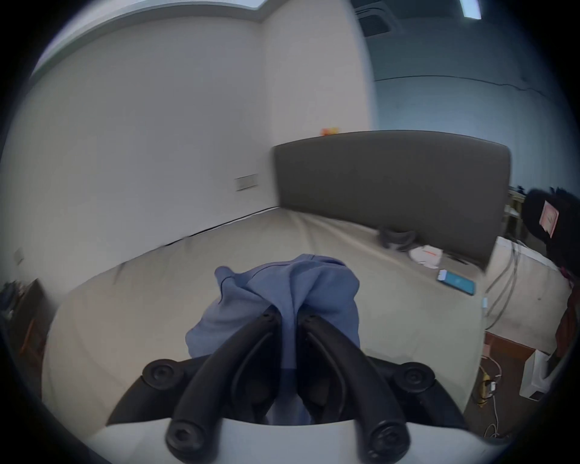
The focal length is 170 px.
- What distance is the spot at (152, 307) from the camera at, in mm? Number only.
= 472
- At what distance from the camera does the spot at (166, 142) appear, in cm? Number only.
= 79.9
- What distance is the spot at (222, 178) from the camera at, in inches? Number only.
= 44.3
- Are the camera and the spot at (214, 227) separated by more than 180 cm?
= no
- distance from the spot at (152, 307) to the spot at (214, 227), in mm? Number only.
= 749
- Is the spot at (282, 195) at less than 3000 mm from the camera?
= yes
